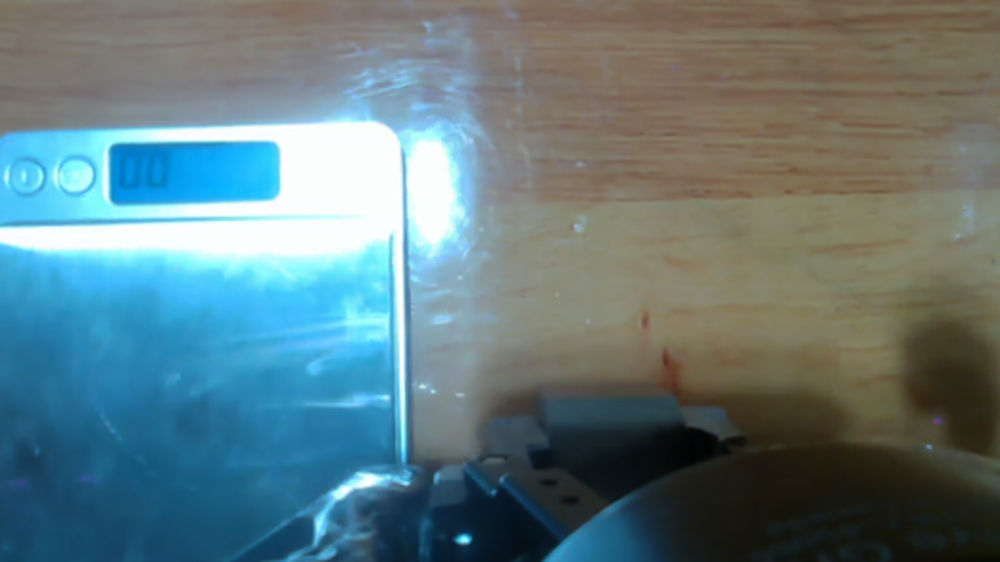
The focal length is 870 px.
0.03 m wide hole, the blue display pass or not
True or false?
true
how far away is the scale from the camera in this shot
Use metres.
roughly 0.219 m
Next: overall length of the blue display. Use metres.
roughly 0.043 m
